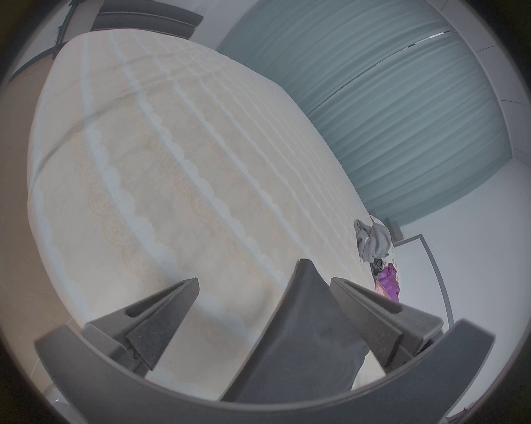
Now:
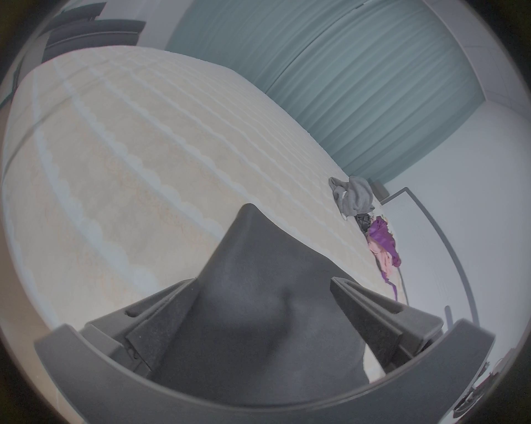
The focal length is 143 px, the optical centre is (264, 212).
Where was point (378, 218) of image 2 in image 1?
[390, 265]
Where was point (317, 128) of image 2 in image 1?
[348, 160]
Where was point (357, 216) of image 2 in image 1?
[372, 262]
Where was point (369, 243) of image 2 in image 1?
[376, 286]
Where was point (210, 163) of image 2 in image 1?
[279, 211]
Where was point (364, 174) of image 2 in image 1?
[384, 212]
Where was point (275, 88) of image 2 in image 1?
[316, 113]
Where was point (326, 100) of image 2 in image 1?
[362, 135]
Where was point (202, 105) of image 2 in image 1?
[267, 138]
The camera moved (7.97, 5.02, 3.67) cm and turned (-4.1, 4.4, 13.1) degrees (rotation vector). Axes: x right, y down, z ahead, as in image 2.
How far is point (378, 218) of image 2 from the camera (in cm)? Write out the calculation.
Same point in image 1: (390, 265)
Lens distortion: too large to triangulate
Depth by eye ≈ 55.7 cm
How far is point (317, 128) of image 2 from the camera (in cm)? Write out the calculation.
Same point in image 1: (348, 160)
Lens distortion: too large to triangulate
Depth by eye ≈ 132.0 cm
